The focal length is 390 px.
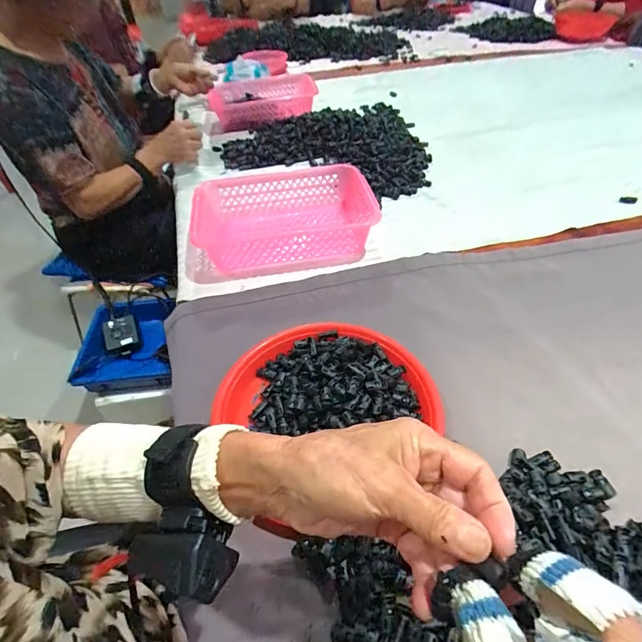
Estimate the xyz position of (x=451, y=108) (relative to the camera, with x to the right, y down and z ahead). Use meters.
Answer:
(0.433, -0.706, 1.300)

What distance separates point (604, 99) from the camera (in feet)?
3.792

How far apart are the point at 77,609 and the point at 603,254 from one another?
0.803 m

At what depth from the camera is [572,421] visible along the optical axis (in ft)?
1.547

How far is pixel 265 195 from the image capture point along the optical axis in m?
0.787

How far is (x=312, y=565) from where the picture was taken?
364mm

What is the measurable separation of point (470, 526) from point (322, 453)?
77 millimetres

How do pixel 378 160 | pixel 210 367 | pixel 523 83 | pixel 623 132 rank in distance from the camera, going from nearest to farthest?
pixel 210 367 < pixel 378 160 < pixel 623 132 < pixel 523 83

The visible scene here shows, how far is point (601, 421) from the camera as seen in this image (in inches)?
18.32

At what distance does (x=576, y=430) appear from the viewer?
1.521 feet

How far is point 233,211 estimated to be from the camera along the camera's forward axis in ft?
2.618

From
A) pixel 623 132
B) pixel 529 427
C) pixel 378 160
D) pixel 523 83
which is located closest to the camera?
pixel 529 427

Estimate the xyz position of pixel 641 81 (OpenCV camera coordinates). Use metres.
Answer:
(0.996, -0.745, 1.218)

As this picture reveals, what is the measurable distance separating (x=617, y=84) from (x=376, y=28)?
48.44 inches

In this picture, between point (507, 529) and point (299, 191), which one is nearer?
point (507, 529)

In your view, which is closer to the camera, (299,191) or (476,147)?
(299,191)

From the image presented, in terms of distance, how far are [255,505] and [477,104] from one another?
1456 mm

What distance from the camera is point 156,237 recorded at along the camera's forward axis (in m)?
0.952

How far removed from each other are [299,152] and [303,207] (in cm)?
23.2

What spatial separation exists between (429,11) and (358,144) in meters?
1.812

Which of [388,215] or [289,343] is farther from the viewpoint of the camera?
[388,215]

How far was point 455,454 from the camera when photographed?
0.682 feet

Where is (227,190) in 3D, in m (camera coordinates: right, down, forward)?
(-0.180, -0.252, 0.756)
